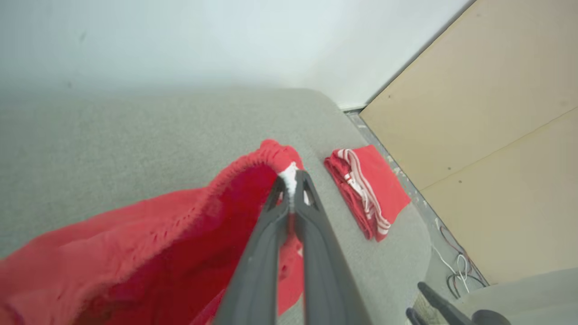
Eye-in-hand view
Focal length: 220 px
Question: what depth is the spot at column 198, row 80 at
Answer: approximately 19.6 inches

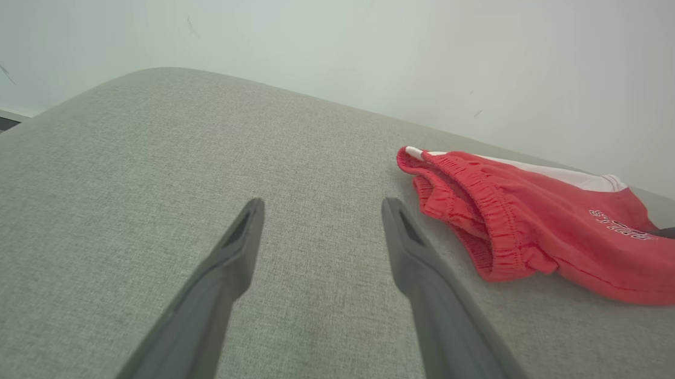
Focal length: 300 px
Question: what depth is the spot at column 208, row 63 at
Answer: approximately 22.9 inches

